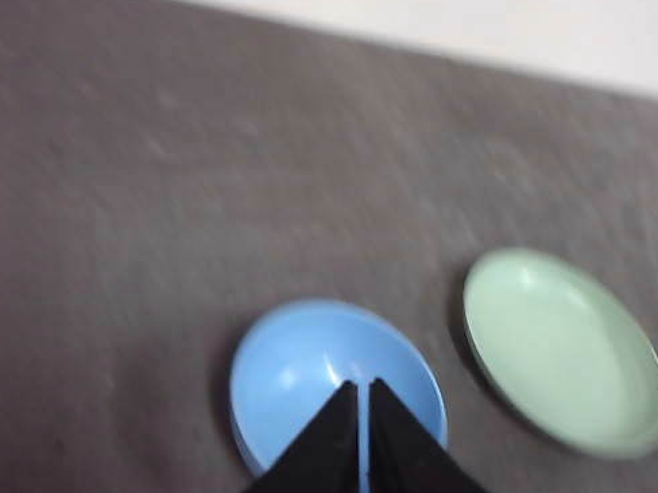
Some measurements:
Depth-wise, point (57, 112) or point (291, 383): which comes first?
Point (291, 383)
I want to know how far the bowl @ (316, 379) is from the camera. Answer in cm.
40.9 centimetres
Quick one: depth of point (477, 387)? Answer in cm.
47.5 centimetres
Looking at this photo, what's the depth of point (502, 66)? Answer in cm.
90.9 centimetres
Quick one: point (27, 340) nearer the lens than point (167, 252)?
Yes
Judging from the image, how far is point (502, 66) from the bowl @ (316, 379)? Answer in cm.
67.2 centimetres
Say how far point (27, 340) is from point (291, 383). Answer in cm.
16.0 centimetres
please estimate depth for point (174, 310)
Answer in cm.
42.5 centimetres
